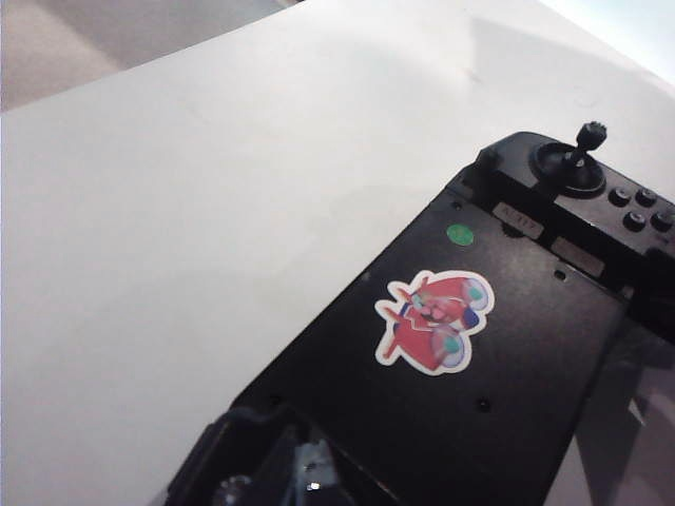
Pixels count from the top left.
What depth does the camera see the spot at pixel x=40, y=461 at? About 131 millimetres.
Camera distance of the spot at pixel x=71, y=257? About 167 millimetres.
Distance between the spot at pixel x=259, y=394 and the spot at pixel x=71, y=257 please About 90 millimetres.
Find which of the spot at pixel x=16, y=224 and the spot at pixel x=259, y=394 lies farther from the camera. The spot at pixel x=16, y=224.
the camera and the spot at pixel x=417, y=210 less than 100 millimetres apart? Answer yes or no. No.
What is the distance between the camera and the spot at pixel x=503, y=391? About 146 millimetres.
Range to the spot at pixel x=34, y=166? About 184 millimetres.
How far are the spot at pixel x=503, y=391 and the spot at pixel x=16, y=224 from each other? About 173 millimetres.
